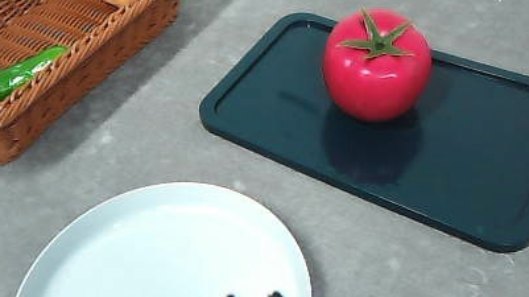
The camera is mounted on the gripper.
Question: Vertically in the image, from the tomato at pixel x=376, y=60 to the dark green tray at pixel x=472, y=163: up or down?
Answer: down

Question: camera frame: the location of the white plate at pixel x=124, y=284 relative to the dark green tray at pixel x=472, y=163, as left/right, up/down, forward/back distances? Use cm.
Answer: 24.0 centimetres to the left; 8.0 centimetres down; 3.7 centimetres back

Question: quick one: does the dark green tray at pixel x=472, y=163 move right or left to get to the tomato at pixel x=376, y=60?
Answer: left

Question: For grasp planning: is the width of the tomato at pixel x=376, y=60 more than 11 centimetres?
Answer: no

